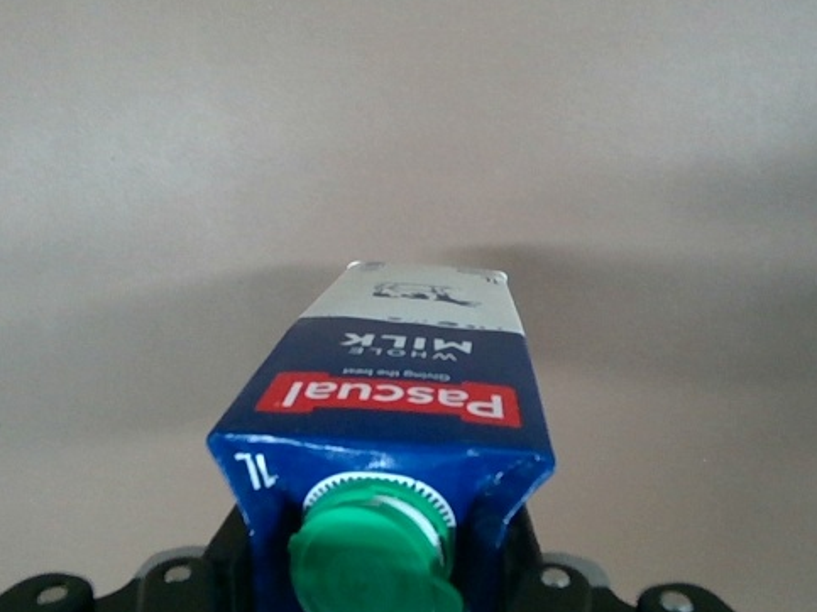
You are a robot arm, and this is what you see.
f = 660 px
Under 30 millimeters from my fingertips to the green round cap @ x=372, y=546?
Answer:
no
